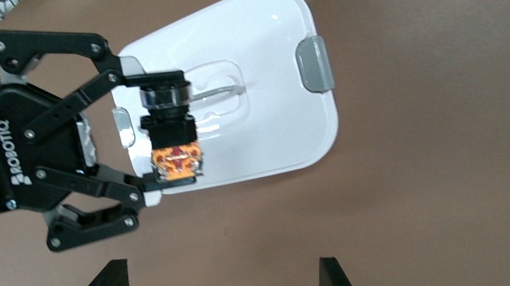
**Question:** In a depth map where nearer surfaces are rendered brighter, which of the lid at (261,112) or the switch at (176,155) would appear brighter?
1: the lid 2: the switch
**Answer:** 2

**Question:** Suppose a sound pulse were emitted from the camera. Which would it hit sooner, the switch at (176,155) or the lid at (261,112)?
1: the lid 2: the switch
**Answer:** 2

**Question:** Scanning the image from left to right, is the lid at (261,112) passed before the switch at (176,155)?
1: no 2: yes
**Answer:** 1

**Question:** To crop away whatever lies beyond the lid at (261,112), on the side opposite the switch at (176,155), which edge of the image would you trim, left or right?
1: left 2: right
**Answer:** 2

